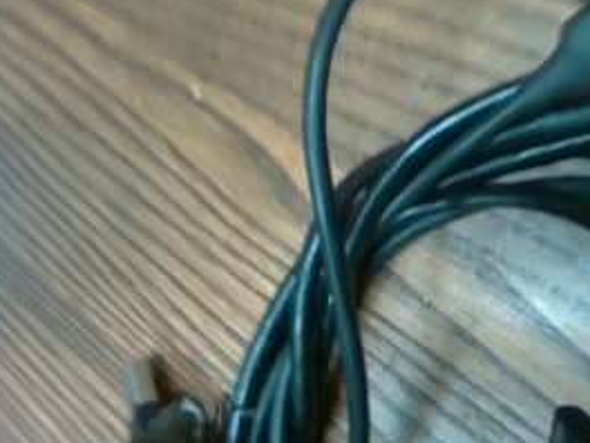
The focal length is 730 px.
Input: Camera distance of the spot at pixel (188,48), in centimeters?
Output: 19.0 cm.
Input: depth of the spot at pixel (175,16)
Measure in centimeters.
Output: 19.3 cm.
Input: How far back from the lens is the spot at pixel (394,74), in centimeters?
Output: I'd estimate 16.0 cm.
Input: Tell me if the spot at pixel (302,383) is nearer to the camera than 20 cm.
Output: Yes.
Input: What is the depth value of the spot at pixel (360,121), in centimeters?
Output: Roughly 16.4 cm from the viewpoint.
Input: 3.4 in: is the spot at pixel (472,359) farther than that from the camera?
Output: Yes.
